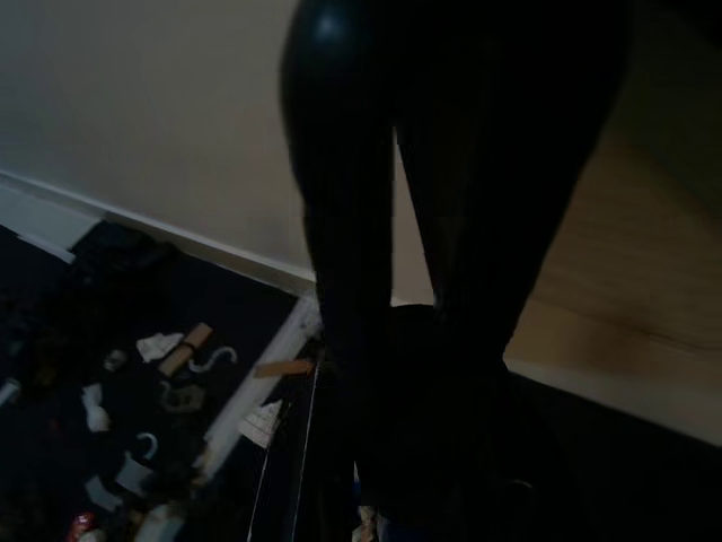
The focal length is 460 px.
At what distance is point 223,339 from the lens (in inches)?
38.44

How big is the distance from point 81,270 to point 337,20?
1185mm

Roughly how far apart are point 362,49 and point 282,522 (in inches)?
2.34

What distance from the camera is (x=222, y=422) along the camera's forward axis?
33.92 inches

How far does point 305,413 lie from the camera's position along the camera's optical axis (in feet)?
0.25

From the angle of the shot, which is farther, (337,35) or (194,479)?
(194,479)

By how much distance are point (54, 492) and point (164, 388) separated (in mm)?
257

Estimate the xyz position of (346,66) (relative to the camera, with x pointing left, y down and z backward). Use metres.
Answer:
(0.001, -0.016, -0.035)

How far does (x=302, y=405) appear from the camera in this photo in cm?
7.7

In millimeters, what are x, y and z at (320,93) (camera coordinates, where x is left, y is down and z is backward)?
(3, -14, -36)

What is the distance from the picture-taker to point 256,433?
0.83 meters

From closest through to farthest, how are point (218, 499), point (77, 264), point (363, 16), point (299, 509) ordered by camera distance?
point (363, 16) → point (299, 509) → point (218, 499) → point (77, 264)

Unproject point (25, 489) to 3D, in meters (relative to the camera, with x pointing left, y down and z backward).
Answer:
(0.624, 0.414, -0.858)

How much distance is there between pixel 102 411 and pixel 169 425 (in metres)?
0.16

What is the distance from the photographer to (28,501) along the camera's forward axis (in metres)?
0.83

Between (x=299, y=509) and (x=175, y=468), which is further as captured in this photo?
(x=175, y=468)

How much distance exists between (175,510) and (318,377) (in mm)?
839

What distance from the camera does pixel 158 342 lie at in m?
1.01

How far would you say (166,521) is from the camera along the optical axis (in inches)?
30.17

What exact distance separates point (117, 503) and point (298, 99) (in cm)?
97.2

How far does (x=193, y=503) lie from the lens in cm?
77.2

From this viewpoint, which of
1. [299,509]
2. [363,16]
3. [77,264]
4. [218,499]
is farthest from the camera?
[77,264]
